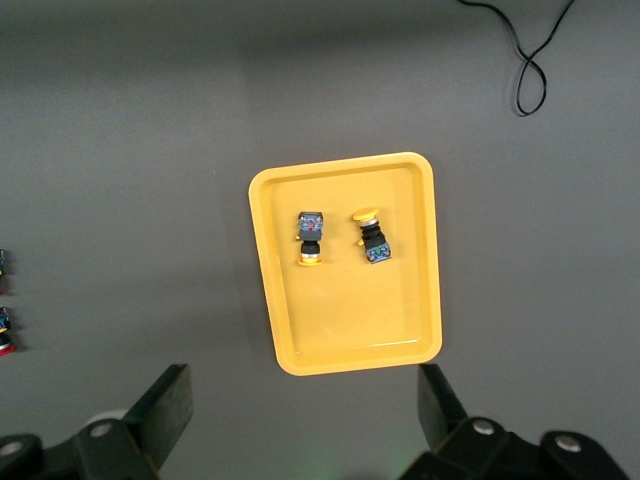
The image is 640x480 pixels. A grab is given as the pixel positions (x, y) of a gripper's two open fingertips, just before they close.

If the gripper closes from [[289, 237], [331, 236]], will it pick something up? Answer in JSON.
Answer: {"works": true}

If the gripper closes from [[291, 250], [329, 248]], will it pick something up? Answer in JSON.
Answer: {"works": true}

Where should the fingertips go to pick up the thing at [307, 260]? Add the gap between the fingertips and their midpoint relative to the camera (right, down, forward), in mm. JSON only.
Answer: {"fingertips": [[290, 236], [329, 237]], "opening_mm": 59, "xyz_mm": [-20, -7, 594]}

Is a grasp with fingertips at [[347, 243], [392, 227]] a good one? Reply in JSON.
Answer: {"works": true}

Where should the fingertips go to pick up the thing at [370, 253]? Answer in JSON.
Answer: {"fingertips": [[350, 240], [387, 227]]}

